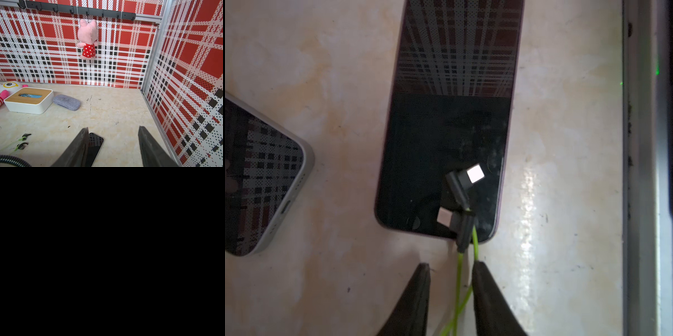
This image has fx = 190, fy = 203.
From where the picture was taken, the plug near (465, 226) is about 98 mm away.
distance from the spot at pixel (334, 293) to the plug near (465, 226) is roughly 88 mm
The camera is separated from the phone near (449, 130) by 111 mm.
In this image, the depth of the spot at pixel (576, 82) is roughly 116 mm.
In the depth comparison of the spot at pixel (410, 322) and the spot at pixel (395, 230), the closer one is the spot at pixel (410, 322).
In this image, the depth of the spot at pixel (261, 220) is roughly 112 mm.
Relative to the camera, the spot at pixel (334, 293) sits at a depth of 113 mm.
